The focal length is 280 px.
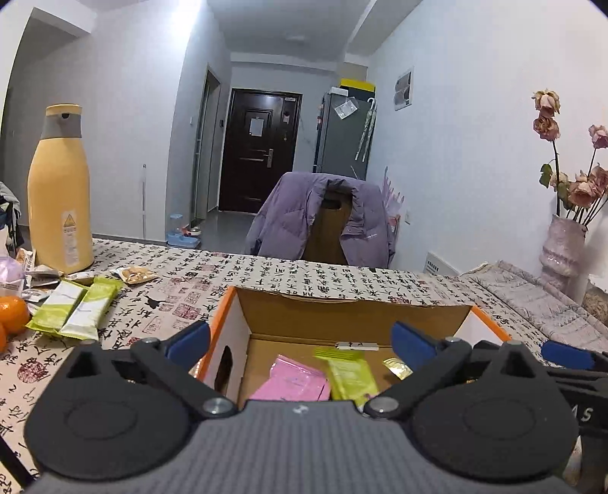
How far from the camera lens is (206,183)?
12.453ft

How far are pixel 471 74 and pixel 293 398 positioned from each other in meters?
1.619

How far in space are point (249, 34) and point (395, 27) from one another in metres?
1.994

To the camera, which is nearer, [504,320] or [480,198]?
[504,320]

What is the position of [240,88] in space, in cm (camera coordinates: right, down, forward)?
(-100.1, -268.3, 398.6)

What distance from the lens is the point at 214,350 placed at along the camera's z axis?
214 mm

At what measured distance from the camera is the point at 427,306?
1.089 ft

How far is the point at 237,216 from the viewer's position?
14.345 feet

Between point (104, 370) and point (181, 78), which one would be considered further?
point (181, 78)

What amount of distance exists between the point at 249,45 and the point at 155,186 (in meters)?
2.679

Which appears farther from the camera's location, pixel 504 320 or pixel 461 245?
pixel 461 245

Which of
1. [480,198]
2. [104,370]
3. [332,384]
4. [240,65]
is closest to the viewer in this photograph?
[104,370]

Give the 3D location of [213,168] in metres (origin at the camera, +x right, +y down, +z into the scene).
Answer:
(-1.339, -1.291, 4.024)

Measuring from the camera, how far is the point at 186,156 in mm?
2788

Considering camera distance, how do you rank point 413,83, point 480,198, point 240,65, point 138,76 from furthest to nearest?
1. point 240,65
2. point 138,76
3. point 413,83
4. point 480,198

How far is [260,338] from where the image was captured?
1.095ft

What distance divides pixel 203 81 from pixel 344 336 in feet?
11.243

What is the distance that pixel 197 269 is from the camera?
51.4cm

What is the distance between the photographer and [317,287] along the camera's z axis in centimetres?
51.0

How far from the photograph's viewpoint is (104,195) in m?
2.310

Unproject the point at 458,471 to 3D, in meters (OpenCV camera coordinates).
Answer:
(0.028, 0.039, 0.034)

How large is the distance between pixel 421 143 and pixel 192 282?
1758mm

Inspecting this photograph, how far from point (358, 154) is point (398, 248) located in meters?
1.364
